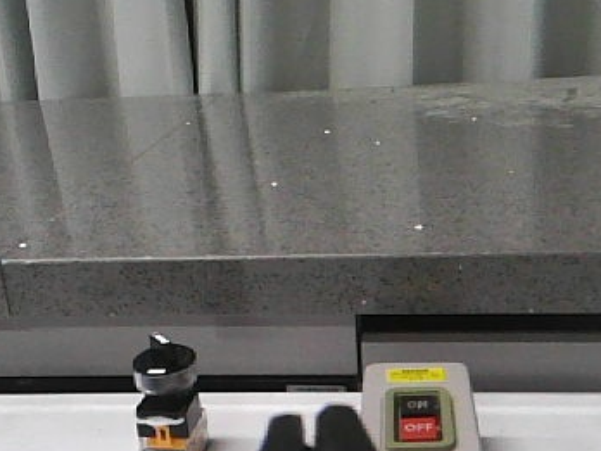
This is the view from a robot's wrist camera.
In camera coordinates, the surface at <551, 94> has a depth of 97.9 centimeters.
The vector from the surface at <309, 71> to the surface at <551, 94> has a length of 34.2 centimeters.
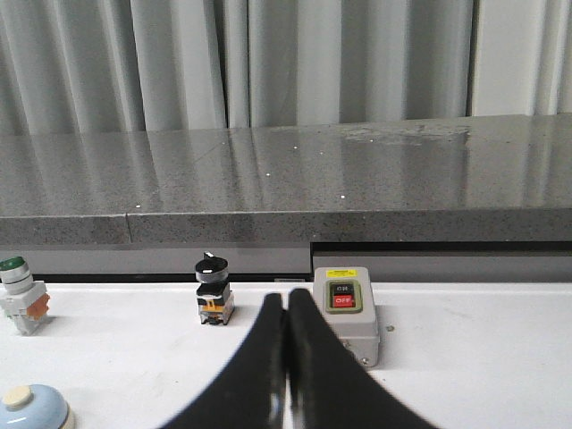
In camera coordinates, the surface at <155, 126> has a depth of 117.1 centimeters.
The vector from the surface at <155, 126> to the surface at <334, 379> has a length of 117.5 centimeters.
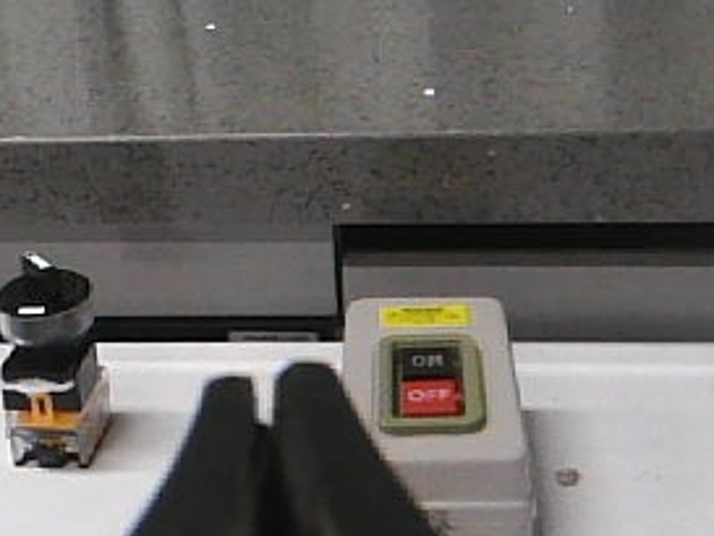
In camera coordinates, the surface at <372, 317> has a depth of 46.3 centimeters.
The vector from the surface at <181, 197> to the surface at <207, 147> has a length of 2.5 centimeters.
